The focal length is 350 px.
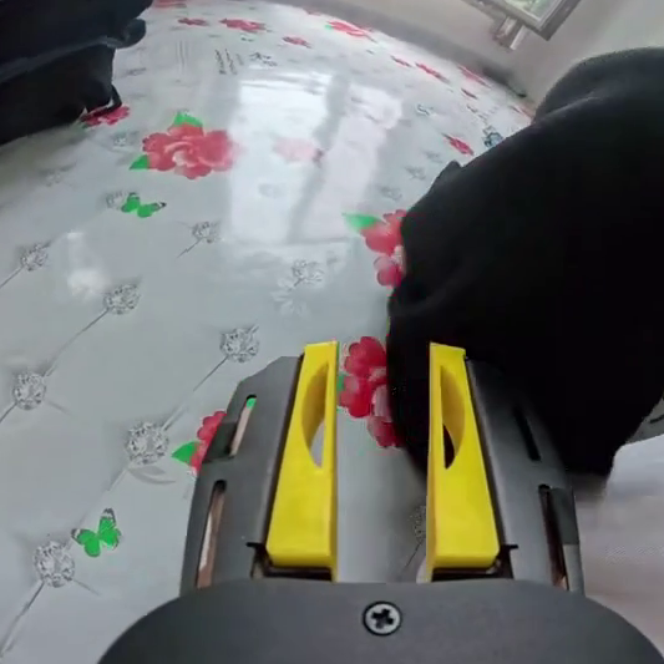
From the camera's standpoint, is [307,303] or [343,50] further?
[343,50]

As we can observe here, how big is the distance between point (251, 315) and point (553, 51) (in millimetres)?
2895

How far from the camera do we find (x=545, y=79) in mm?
1869

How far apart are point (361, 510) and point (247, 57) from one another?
1.052m

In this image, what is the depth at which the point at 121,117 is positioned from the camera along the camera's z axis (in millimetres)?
500

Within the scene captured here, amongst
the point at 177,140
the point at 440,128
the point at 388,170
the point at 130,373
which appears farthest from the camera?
the point at 440,128

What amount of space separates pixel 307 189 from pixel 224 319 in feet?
0.882

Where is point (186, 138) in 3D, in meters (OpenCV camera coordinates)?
(-0.248, -0.312, 0.511)

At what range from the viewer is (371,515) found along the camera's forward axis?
0.299 metres

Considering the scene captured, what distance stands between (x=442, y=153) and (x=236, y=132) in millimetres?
509

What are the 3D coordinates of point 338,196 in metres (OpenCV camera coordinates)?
(0.005, -0.217, 0.542)

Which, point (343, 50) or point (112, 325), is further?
point (343, 50)

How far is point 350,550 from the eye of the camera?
0.276 m

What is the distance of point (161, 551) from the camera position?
0.236m

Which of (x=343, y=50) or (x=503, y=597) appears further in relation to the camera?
(x=343, y=50)

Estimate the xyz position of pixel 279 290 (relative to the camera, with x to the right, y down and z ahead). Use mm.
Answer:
(-62, -48, 409)

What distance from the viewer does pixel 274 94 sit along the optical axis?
2.256 feet

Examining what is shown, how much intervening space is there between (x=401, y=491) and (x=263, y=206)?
0.402 metres

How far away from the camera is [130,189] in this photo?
0.422 metres

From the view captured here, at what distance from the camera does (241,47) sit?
0.815 m

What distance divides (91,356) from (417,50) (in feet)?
6.922

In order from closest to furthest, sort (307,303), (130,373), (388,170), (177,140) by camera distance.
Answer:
(130,373), (307,303), (177,140), (388,170)

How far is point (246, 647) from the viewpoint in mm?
40
